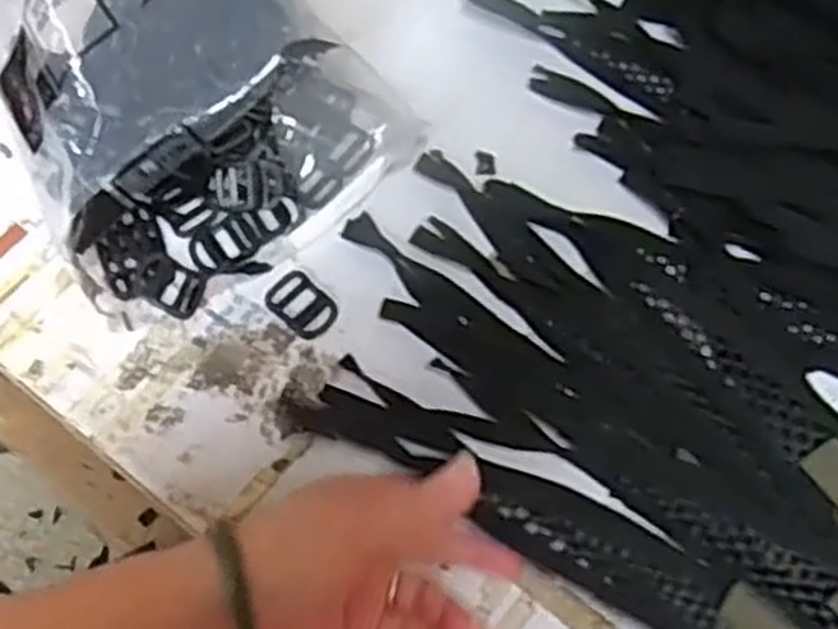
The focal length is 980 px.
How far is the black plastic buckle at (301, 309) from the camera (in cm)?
51.4
